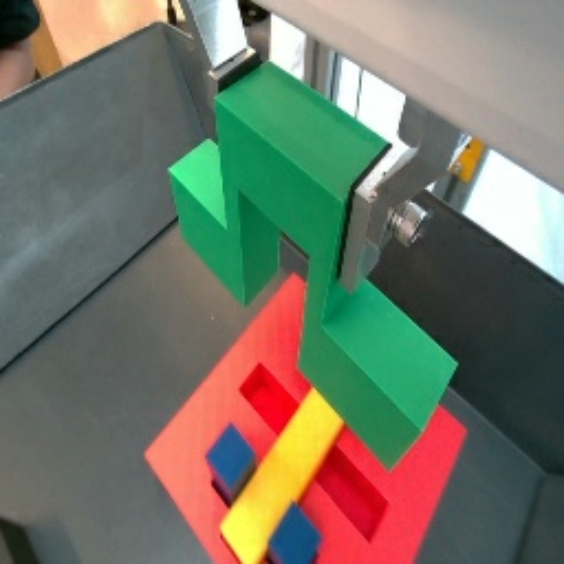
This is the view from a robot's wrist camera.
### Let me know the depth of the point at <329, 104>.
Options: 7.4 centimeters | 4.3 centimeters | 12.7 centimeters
12.7 centimeters

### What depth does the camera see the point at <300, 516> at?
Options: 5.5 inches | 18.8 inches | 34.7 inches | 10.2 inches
10.2 inches

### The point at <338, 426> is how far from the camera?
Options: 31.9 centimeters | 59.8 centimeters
31.9 centimeters

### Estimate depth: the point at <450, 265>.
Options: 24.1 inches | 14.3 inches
14.3 inches

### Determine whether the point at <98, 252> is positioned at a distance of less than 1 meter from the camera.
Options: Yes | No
Yes

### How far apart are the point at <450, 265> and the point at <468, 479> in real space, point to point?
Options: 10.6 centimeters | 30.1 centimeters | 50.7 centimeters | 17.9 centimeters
17.9 centimeters

